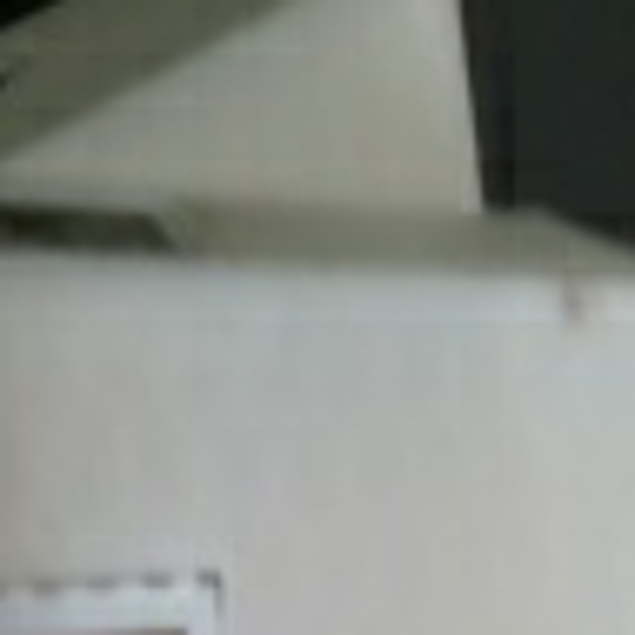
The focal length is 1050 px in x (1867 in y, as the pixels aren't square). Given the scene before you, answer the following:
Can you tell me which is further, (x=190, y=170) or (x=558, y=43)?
(x=558, y=43)

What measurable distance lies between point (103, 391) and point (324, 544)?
2.2 centimetres

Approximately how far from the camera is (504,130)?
0.907 ft

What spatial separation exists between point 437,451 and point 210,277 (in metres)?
0.024

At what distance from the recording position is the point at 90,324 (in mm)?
86

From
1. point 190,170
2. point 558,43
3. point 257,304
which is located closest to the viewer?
point 257,304

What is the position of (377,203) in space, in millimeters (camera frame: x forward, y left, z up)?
(128, -7, 8)

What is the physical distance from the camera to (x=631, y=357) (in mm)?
105

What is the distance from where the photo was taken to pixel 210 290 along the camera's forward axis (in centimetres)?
8.9

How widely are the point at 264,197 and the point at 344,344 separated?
0.103ft

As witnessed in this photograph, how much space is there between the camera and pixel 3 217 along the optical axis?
0.105 meters

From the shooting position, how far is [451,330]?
0.097m

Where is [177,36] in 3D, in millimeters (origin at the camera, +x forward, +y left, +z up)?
(134, 18, 20)

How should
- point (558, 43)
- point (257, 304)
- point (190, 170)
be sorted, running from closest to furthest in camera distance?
point (257, 304) < point (190, 170) < point (558, 43)

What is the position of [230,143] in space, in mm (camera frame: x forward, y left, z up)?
(121, 10, 11)

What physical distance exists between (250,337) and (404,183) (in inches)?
1.72

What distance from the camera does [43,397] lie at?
0.085 m

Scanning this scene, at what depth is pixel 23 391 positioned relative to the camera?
8.5cm

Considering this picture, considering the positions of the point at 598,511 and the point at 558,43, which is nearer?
the point at 598,511

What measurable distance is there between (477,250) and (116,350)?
0.039 meters

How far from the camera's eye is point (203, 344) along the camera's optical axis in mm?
89

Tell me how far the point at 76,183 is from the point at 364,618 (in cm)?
4.2

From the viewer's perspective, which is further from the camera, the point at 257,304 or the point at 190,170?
the point at 190,170
